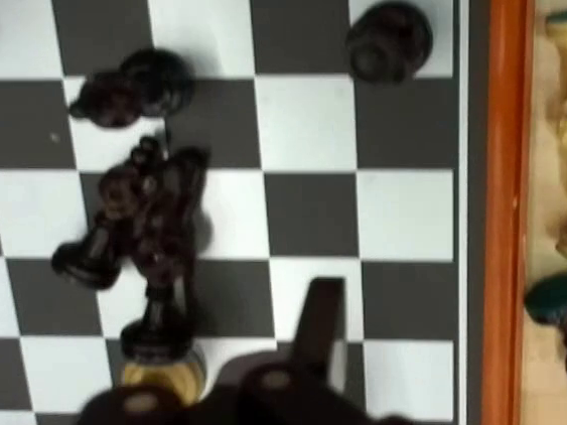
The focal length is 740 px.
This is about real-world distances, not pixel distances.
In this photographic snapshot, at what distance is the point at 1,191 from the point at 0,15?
7.4 cm

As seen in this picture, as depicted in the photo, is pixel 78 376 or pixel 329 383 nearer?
pixel 329 383

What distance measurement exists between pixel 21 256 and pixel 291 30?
6.22 inches

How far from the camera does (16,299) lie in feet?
1.18

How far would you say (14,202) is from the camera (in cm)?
34.4

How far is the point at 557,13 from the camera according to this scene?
288 mm

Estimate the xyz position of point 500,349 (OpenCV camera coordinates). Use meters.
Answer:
(0.096, 0.061, 0.316)

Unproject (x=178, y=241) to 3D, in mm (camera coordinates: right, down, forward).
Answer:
(-41, 12, 314)

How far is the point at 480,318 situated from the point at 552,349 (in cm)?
4.6

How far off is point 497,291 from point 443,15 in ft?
0.39

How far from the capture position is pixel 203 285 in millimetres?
337

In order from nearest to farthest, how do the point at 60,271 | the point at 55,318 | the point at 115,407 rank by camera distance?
the point at 115,407 < the point at 60,271 < the point at 55,318

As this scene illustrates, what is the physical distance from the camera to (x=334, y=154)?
1.007 ft

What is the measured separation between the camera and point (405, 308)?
1.046 feet

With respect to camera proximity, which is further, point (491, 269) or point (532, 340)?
point (532, 340)

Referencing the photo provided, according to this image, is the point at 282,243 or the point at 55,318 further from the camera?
the point at 55,318

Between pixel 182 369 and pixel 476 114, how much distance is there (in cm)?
16.9

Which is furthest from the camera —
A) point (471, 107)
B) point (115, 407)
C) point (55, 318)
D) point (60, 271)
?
point (55, 318)

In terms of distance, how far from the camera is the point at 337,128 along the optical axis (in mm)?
303

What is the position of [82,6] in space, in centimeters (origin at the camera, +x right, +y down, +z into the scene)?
(-7.7, -8.1, 31.3)

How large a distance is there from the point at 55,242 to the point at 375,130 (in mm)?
150

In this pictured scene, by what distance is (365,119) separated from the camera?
0.983 ft

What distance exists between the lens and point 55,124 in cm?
32.9
